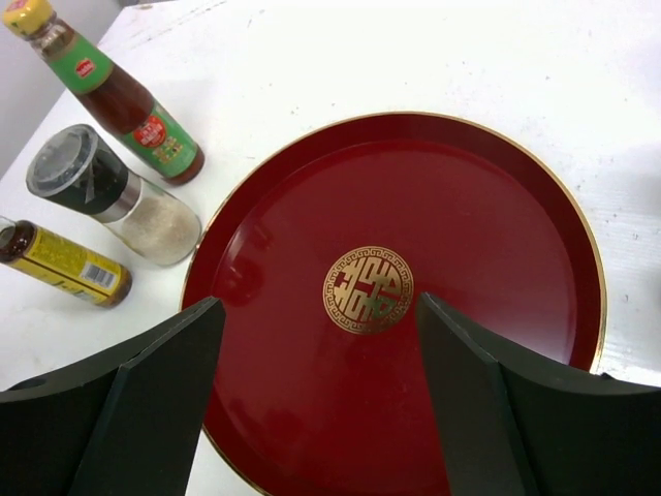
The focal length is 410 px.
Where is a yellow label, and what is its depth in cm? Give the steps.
Location: (56, 260)
Endpoints: (29, 248), (115, 288)
Size in the image = √((115 - 29)² + (288 - 248)²) = 95 px
True size ≈ 8.1 cm
Depth = focal length · true size / size in the image = 410 · 8.1 / 95 = 35.0 cm
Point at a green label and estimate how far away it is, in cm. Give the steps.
Location: (84, 67)
Endpoints: (63, 82), (98, 50)
Size in the image = √((98 - 63)² + (82 - 50)²) = 47 px
True size ≈ 3.7 cm
Depth = focal length · true size / size in the image = 410 · 3.7 / 47 = 32.3 cm
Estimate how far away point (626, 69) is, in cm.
32.1
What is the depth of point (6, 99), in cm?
60.5
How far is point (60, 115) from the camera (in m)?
0.584
